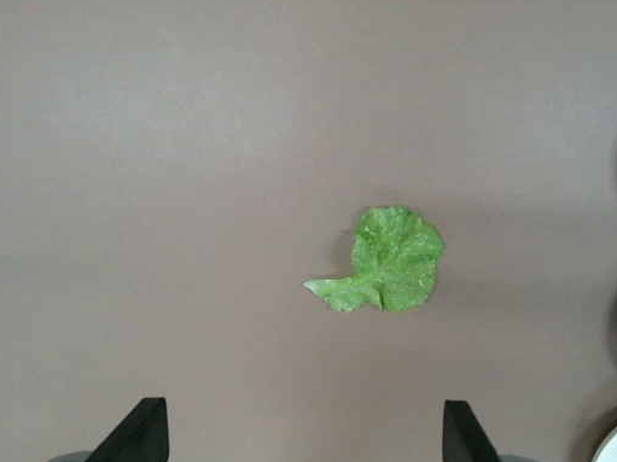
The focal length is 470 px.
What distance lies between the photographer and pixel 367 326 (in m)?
0.583

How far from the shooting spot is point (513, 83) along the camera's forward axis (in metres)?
0.526

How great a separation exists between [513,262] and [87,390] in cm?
57.0

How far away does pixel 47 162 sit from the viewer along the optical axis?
0.571m

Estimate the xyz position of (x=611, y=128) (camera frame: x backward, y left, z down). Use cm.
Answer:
(-52.7, -35.3, -12.0)

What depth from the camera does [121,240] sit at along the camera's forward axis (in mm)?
582

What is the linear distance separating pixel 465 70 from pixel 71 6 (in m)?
0.445

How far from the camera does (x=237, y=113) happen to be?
54.9cm

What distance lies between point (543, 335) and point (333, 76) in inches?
16.19

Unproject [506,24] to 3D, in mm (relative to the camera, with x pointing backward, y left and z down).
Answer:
(-517, -221, -231)

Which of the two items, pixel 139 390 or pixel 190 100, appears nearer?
pixel 190 100

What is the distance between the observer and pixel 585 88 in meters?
0.522

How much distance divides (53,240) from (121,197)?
103 millimetres

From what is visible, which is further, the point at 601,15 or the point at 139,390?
the point at 139,390

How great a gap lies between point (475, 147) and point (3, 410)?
69.3 centimetres

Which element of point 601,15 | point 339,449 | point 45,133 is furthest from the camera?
point 339,449

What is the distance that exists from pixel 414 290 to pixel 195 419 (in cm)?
33.5

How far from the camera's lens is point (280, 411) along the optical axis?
0.608m

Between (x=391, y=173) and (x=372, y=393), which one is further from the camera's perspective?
(x=372, y=393)

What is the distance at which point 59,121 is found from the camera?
1.845 feet

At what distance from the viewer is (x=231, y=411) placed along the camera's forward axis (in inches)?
24.07

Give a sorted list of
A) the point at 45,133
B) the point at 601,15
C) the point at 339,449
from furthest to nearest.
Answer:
the point at 339,449 → the point at 45,133 → the point at 601,15

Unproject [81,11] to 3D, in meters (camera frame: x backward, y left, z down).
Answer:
(-0.541, 0.251, -0.244)
